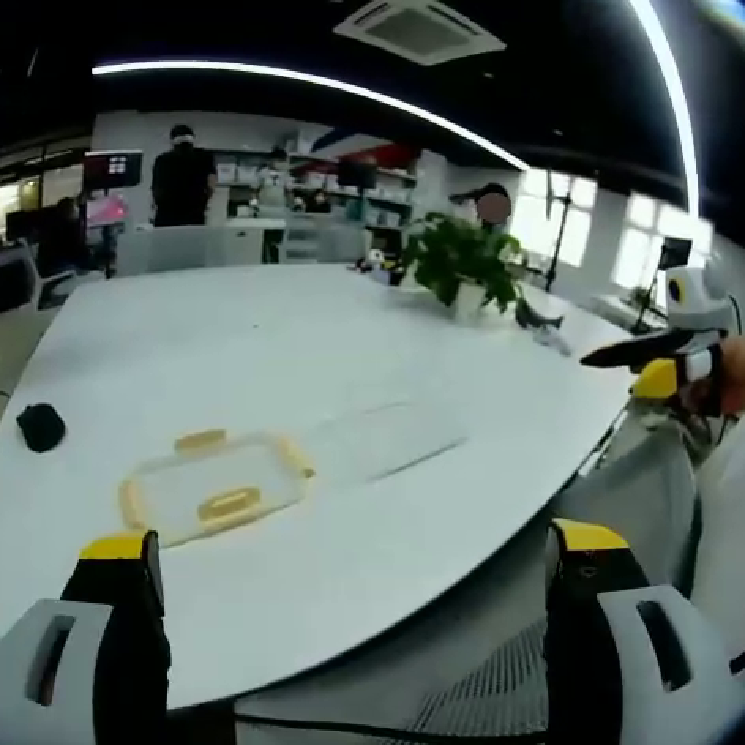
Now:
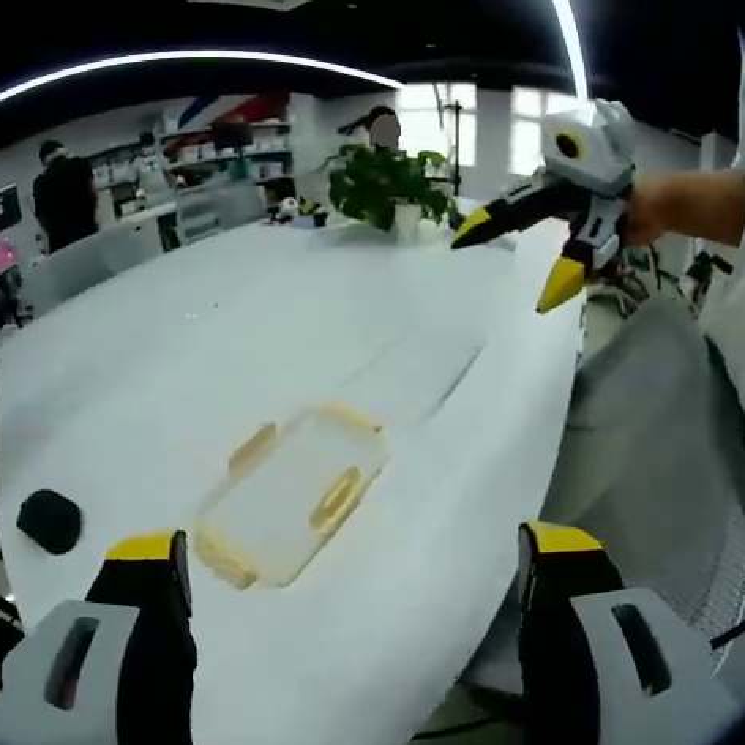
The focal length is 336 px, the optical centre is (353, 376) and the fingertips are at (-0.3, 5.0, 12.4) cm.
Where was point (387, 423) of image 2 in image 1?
[321, 472]
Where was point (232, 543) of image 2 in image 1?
[142, 499]
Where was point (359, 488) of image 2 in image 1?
[258, 509]
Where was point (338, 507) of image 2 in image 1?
[228, 513]
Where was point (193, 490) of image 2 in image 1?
[145, 452]
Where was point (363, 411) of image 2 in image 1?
[305, 453]
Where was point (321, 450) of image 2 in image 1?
[253, 469]
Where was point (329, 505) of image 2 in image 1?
[217, 507]
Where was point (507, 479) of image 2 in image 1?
[405, 564]
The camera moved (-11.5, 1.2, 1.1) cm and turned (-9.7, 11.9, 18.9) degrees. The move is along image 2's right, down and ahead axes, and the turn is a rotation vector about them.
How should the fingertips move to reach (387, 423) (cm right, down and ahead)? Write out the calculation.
Same point in image 1: (321, 472)
Lens distortion: small
With the camera's turn undone = (321, 472) rotated by (9.7, -11.9, -18.9) degrees = (276, 432)
Parallax in x = 276 - 387 = -111 px
Pixels from centre = 276 - 353 = -77 px
Depth = (focal length × move right - pixels from centre × move ahead) / parallax = (336 × (-11.5) - (-77) × 1.1) / (-111) = (-3864 - (-84.7)) / (-111) = -3779.3 / (-111) = 34.0 cm
Right of the camera = (x - centre x) × depth / focal length = (387 - 353) × 34.0 / 336 = 3.4 cm
Down from the camera = (y - centre y) × depth / focal length = (423 - 376) × 34.0 / 336 = 4.8 cm
From the fingertips = (right, down, depth) - fingertips = (3.4, 4.8, 34.0) - (-0.3, 5.0, 12.4) = (3.7, -0.2, 21.6) cm
Between the fingers? no
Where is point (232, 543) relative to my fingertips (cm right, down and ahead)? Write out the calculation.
Same point in image 1: (142, 499)
Lens distortion: too large to triangulate
Estimated depth ≈ 24.0 cm
Right of the camera ≈ -9.9 cm
Down from the camera ≈ 13.8 cm
From the fingertips = (right, down, depth) - fingertips = (-9.9, 13.8, 24.0) - (-0.3, 5.0, 12.4) = (-9.6, 8.8, 11.6) cm
Between the fingers? no
